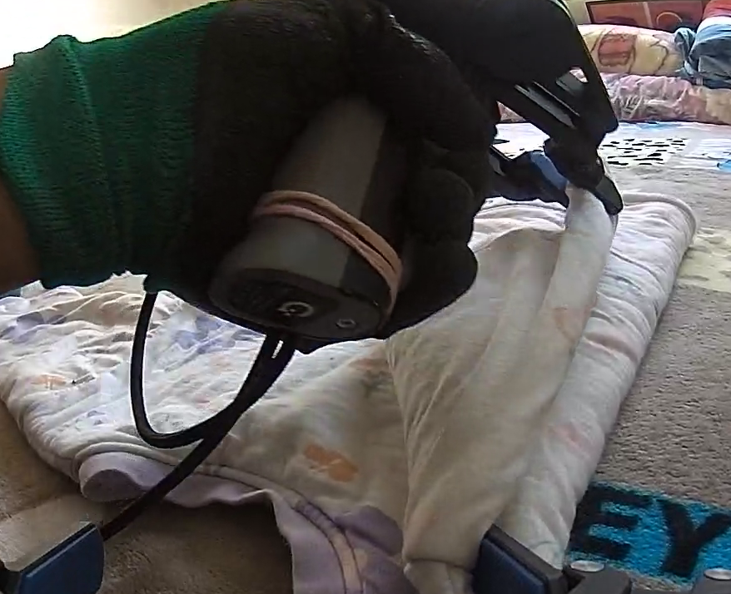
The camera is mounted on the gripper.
How far is point (x=328, y=241) from me, looking through this camera? 14.0 cm.
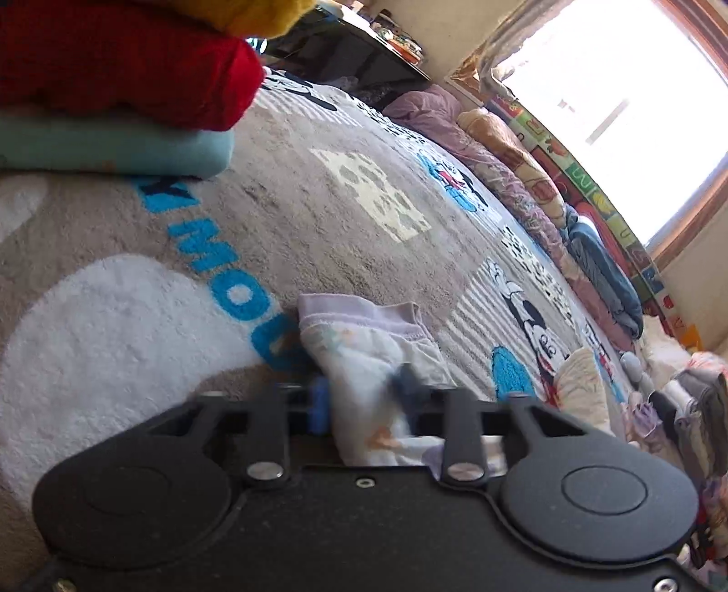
How far is point (x=249, y=510) from me, looking through this camera? 4.9 cm.
